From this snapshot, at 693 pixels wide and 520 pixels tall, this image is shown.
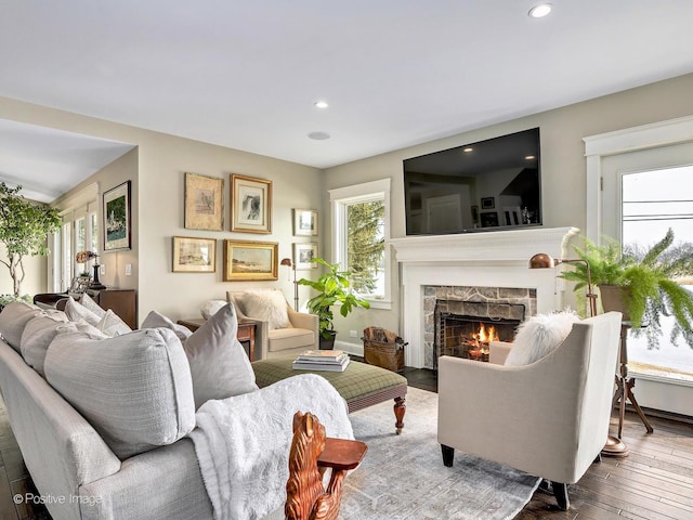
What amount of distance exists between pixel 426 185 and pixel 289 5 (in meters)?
2.53

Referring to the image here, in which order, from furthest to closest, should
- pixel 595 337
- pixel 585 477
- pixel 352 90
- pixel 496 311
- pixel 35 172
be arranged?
pixel 35 172 > pixel 496 311 > pixel 352 90 > pixel 585 477 > pixel 595 337

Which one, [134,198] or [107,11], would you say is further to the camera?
[134,198]

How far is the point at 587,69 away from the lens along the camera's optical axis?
2.90 m

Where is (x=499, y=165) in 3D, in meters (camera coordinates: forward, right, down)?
(3.78, 1.40, -0.86)

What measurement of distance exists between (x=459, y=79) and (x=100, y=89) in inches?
107

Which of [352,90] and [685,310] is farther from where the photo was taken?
[352,90]

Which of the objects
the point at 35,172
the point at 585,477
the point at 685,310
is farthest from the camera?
the point at 35,172

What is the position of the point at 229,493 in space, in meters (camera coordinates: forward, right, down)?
(1.12, -0.32, 0.63)

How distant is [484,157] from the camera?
3.87 m

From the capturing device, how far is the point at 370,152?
4.89 metres

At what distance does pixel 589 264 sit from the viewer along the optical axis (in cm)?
264

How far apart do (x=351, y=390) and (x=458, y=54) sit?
2.23m

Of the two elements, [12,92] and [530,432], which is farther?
[12,92]

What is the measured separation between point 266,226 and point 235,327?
355cm

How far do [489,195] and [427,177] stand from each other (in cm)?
75

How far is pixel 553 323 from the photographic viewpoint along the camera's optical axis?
2.03 meters

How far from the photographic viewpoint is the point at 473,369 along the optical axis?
2.14 metres

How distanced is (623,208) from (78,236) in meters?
7.38

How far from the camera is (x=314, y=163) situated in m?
5.41

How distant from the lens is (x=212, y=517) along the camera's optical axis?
1116mm

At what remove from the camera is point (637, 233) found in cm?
324

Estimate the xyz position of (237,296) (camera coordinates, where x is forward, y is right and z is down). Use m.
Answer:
(4.48, -1.18, 0.39)
